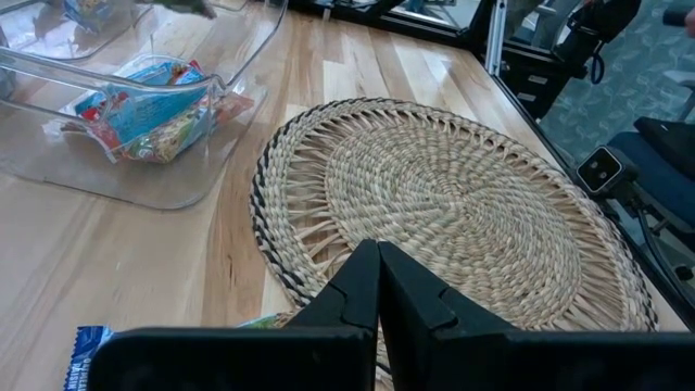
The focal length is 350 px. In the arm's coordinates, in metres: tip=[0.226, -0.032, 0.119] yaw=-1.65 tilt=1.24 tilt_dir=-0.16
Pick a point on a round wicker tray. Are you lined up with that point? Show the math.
Round wicker tray: pixel (467, 206)
Where the gripper would land if lowered vertically: below the image
Error right in the image: about 0.132 m
Error up in the image: about 0.189 m
Image right, in the arm's axes = (cos(yaw), sin(yaw)) = (cos(-1.65), sin(-1.65)) = (-0.079, -0.997)
Image up, in the arm's axes = (-sin(yaw), cos(yaw)) = (0.997, -0.079)
Move = error right * image right + error up * image up = 0.132 * (-0.079, -0.997) + 0.189 * (0.997, -0.079) = (0.178, -0.147) m
Target = tip + move = (0.226, -0.032) + (0.178, -0.147) = (0.404, -0.179) m
Length of the move = sqrt(0.178^2 + (-0.147)^2) = 0.231 m
Lined up (within 0.02 m)? 0.231 >= 0.02, so no
